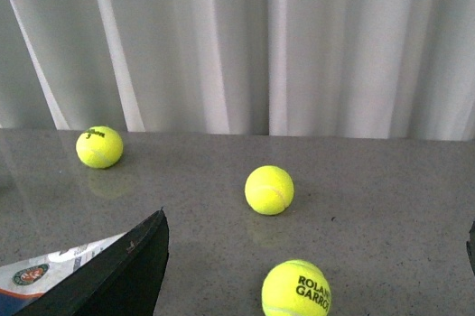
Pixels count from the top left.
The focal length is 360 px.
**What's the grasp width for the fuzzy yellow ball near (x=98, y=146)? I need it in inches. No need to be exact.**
3 inches

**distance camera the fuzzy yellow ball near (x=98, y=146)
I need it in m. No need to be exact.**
0.56 meters

